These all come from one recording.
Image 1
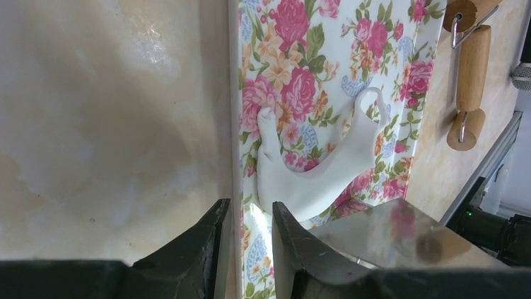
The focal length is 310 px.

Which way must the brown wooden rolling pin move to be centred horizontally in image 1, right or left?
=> left
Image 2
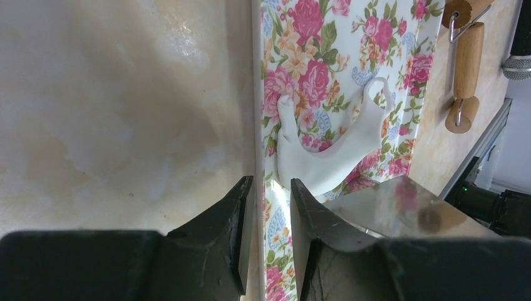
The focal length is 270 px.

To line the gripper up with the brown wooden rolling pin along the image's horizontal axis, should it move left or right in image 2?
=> right
